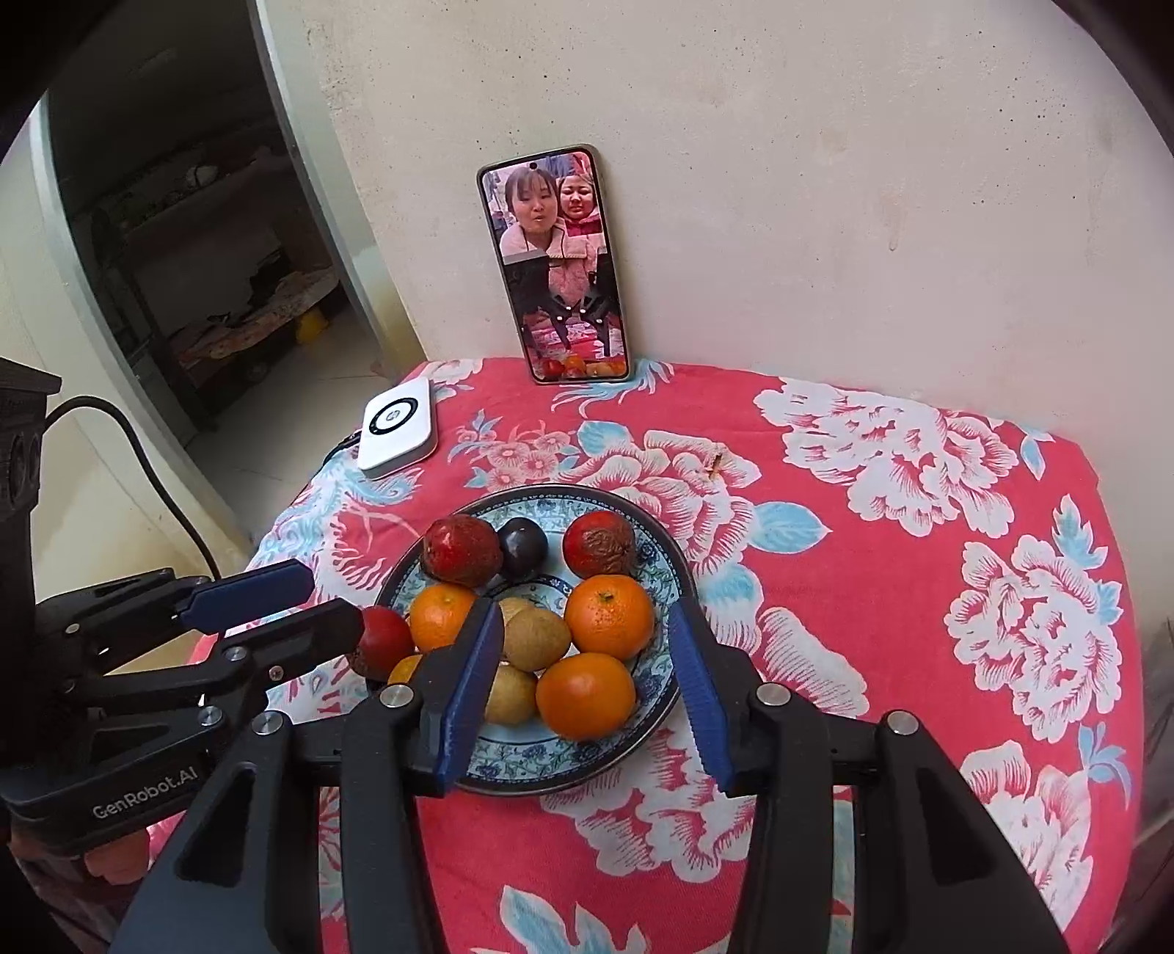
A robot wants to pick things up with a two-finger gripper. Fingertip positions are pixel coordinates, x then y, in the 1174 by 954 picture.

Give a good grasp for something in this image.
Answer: [[351, 457], [448, 393]]

